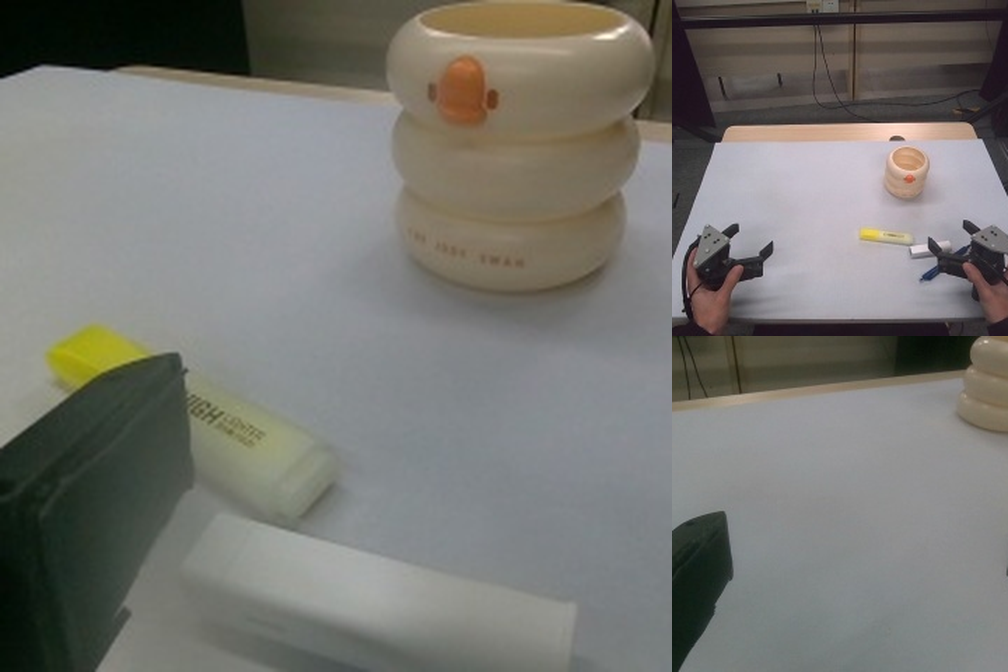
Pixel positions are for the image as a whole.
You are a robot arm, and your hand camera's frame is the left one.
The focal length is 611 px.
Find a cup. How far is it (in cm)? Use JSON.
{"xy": [516, 138], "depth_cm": 21.4}
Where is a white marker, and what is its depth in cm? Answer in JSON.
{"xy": [382, 611], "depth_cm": 13.8}
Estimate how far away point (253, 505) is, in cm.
17.6
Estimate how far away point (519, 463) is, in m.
0.184
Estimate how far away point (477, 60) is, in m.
0.203
